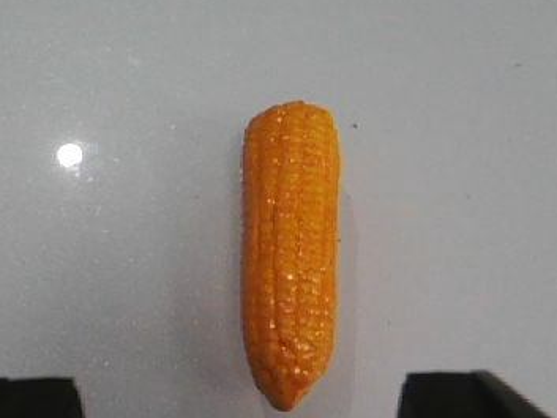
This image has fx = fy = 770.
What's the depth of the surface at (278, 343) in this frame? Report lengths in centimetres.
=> Close to 30.3 centimetres.
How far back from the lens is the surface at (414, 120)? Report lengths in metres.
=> The camera is 0.393 metres from the surface at (414, 120).
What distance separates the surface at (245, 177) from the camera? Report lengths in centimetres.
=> It's about 33.6 centimetres away.
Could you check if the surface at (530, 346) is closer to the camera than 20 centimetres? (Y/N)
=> N
